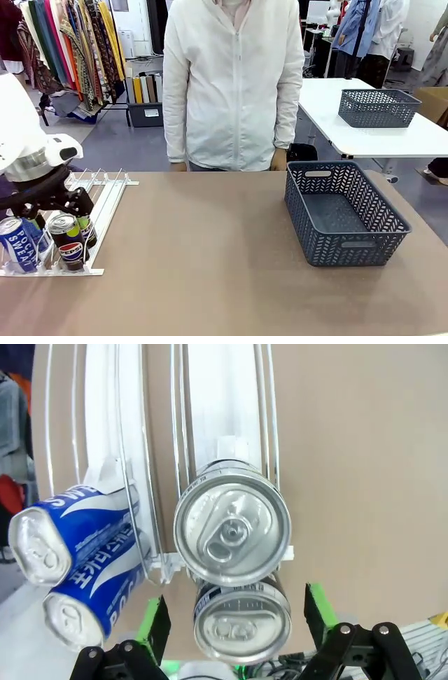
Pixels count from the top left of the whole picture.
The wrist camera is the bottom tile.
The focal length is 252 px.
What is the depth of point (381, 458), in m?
0.246
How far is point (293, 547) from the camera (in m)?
0.273
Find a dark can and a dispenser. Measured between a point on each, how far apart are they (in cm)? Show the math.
Dark can: pixel (242, 627), depth ≈ 12.6 cm
Dispenser: pixel (217, 414), depth ≈ 22.8 cm
Offset across the image ≈ 16.2 cm
Depth offset = 22.8 − 12.6 = 10.2 cm
Straight-line distance = √(offset across the image² + depth offset²) = √(16.2² + 10.2²) = 19.1 cm
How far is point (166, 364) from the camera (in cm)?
21.5
